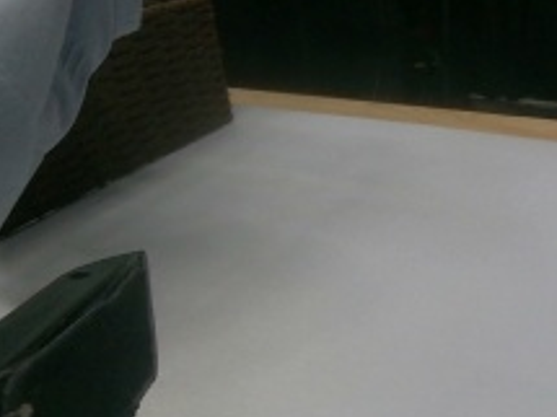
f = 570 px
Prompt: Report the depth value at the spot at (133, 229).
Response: 0.410 m

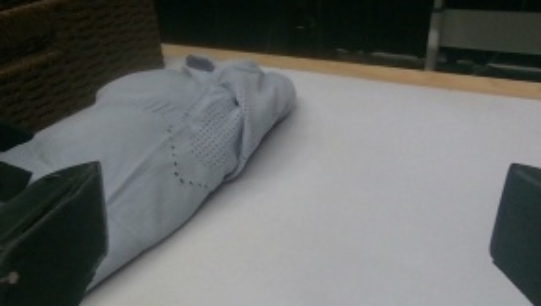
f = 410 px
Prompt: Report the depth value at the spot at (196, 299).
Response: 0.226 m

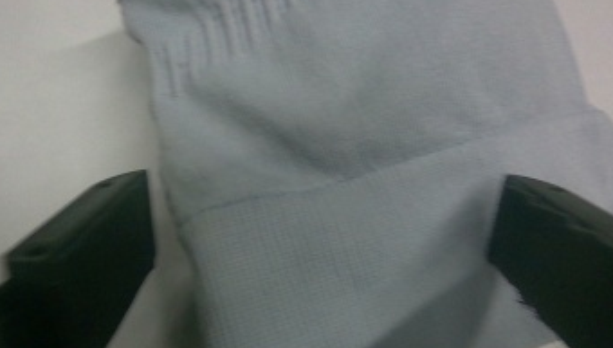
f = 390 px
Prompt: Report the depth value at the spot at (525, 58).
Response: 0.115 m

